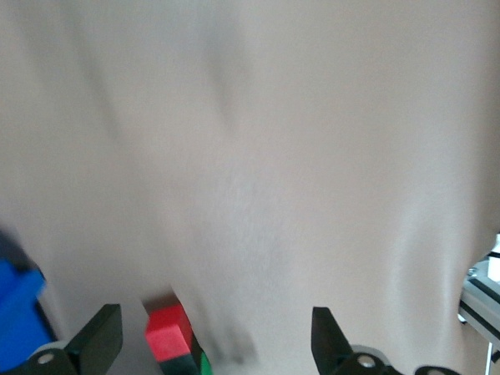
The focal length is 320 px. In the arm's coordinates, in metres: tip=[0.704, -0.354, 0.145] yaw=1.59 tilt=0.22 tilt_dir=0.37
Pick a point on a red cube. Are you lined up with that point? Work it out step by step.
Red cube: at (169, 331)
Going straight down, the gripper lands at: (212, 220)
Error right in the picture ~ -0.045 m
Error up in the picture ~ -0.096 m
Picture right, in the arm's axes = (cos(yaw), sin(yaw)) = (cos(1.59), sin(1.59)) = (-0.019, 1.000)
Picture up, in the arm's axes = (-sin(yaw), cos(yaw)) = (-1.000, -0.019)
Move = error right * picture right + error up * picture up = -0.045 * (-0.019, 1.000) + (-0.096) * (-1.000, -0.019) = (0.097, -0.043) m
Target = tip + move = (0.704, -0.354) + (0.097, -0.043) = (0.801, -0.397) m
Distance to move = sqrt(0.097**2 + (-0.043)**2) = 0.106 m
Lined up (within 0.02 m)? 0.106 >= 0.02, so no
